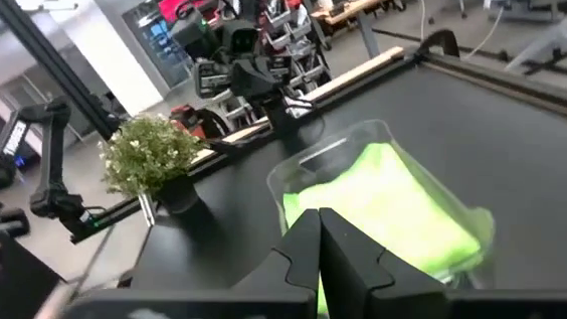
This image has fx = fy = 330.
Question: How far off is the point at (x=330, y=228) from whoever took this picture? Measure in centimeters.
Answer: Depth: 8.7 centimeters.

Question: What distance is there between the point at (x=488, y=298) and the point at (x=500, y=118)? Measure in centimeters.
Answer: It's about 54.4 centimeters.

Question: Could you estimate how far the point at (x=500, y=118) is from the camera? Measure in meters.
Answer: Roughly 0.482 meters.

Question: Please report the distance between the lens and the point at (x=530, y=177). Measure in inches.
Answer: Estimated at 14.6 inches.

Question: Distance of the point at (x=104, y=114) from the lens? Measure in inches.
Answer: I'd say 28.6 inches.

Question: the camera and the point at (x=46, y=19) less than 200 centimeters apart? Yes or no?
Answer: No.

